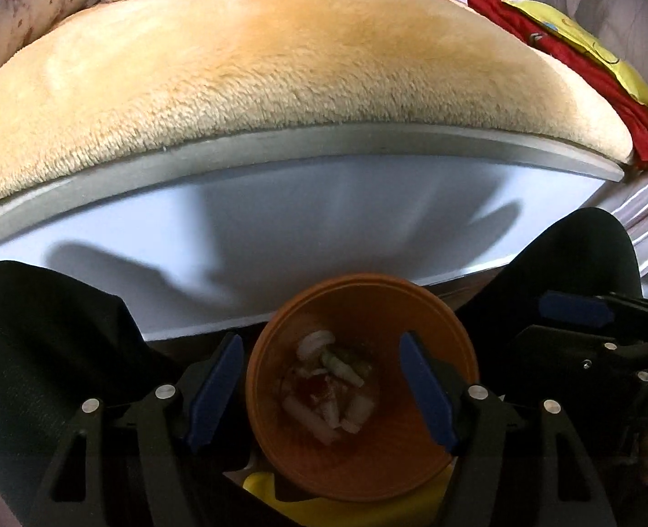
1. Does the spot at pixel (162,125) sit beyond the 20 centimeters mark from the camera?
No.
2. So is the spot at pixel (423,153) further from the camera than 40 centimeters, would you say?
No.
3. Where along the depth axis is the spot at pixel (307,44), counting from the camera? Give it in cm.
8.3 centimeters.
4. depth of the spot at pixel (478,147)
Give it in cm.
15.8 centimeters.
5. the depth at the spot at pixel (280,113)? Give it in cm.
10.1 centimeters.
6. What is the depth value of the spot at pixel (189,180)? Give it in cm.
14.6 centimeters.
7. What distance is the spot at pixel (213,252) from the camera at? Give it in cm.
22.8 centimeters.
